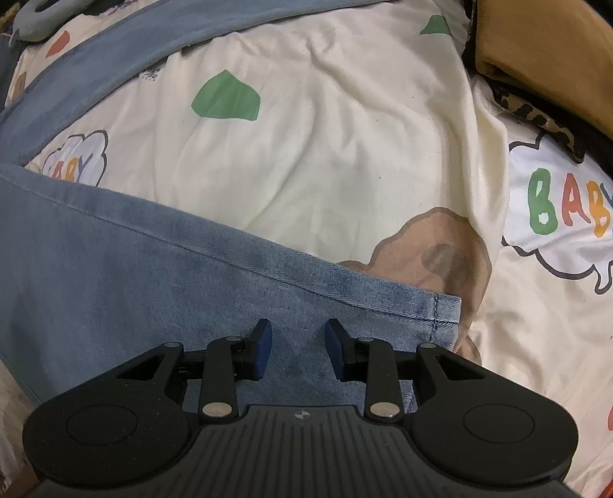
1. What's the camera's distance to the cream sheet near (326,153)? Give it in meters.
0.178
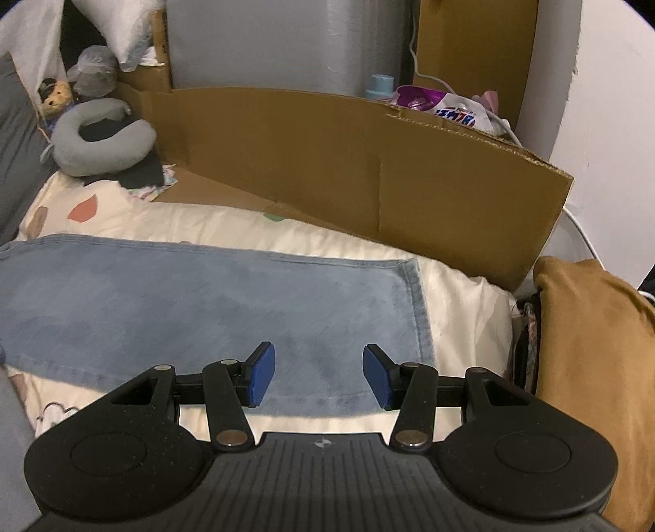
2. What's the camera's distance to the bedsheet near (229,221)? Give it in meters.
0.499
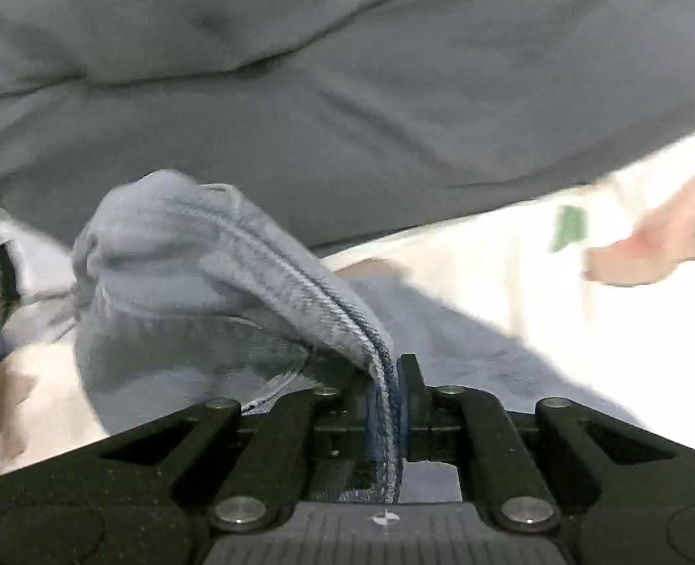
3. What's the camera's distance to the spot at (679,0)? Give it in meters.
0.279
